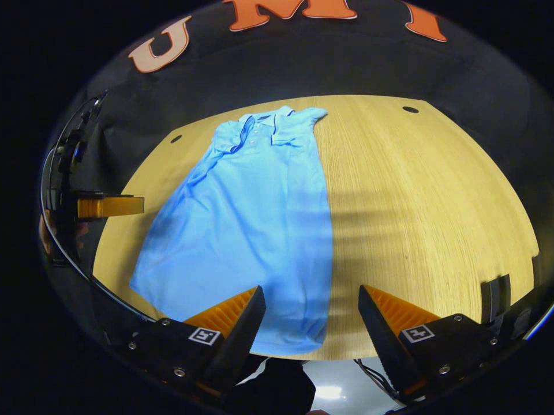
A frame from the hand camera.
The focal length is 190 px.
Q: Let me know the depth of pixel (240, 246). I need it in millimeters. Digits only.
A: 226
Q: Tell me the distance from the viewpoint to pixel (336, 166). I need it in millimeters. Digits only.
A: 279
Q: What's the spatial distance between pixel (436, 131) and pixel (367, 121) (millimeters)? Digits only.
A: 179
Q: Tell me: pixel (326, 100) or pixel (367, 121), which is nearer the camera?
A: pixel (367, 121)
Q: Tell me the distance from the camera to pixel (436, 131). I need it in millimeters. Digits only.
A: 280
Q: does pixel (415, 301) sit closer to the lens than pixel (193, 305) does
Answer yes or no.
A: Yes.
